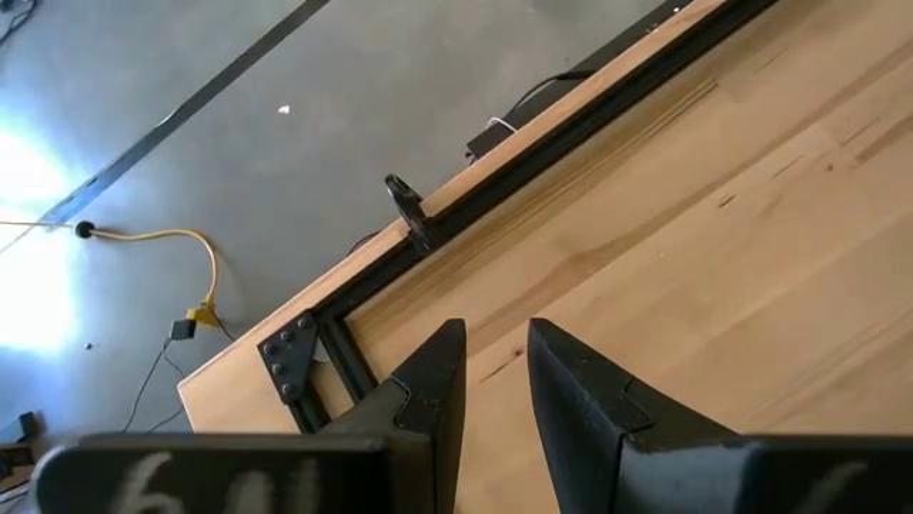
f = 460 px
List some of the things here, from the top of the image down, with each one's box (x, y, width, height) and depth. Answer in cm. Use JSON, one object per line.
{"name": "black metal frame", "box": [284, 0, 492, 433], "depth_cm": 40.9}
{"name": "black clamp", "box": [385, 174, 53, 80], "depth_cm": 39.3}
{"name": "yellow extension cord", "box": [0, 220, 220, 107], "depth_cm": 145.2}
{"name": "black clamp", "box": [257, 311, 73, 122], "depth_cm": 40.6}

